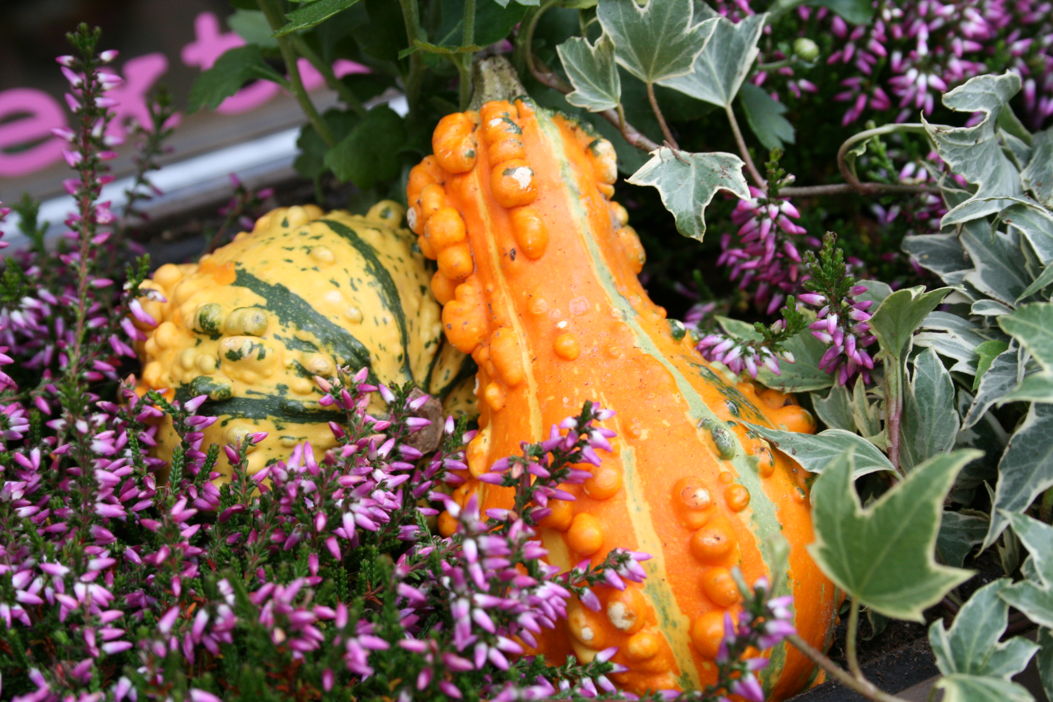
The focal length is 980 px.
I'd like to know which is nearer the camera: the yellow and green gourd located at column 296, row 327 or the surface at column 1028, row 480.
The surface at column 1028, row 480.
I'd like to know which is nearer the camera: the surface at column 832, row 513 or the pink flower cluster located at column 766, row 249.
The surface at column 832, row 513.
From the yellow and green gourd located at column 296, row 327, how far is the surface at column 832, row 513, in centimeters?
16.8 centimeters.
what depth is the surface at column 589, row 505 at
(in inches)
10.5 inches.
